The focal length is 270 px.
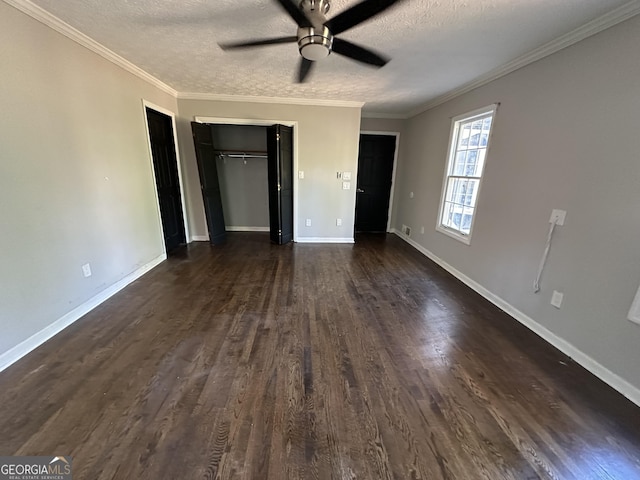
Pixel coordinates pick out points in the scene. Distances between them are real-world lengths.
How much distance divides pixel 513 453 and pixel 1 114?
3738 mm

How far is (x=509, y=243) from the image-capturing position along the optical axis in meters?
2.81

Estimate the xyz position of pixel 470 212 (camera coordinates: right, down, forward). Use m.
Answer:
(2.00, -0.37, 3.56)

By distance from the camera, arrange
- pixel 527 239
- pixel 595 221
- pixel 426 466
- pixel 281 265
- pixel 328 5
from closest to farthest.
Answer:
1. pixel 426 466
2. pixel 328 5
3. pixel 595 221
4. pixel 527 239
5. pixel 281 265

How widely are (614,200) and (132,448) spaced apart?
10.9ft

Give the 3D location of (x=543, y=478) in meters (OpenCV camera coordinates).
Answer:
(1.06, 1.13, 1.26)

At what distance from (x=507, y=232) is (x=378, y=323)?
171cm

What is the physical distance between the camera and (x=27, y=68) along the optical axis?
1.98m

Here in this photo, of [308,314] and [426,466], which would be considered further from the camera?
[308,314]

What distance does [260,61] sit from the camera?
114 inches

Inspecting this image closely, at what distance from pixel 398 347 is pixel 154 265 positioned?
3.39m

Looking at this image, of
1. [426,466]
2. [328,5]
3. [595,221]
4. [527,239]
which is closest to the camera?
[426,466]

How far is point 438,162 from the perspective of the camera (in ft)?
14.1

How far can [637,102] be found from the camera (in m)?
1.75

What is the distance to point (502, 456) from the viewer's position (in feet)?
4.47

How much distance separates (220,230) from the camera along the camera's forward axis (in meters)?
5.01

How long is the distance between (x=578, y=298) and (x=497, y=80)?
7.93 ft

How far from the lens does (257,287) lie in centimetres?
321

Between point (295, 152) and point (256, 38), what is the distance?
234 centimetres

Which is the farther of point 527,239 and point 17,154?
point 527,239

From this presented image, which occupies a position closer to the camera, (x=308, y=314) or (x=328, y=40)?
(x=328, y=40)

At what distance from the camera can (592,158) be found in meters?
2.01

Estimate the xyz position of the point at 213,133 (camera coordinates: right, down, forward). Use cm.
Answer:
(-207, -207, 518)
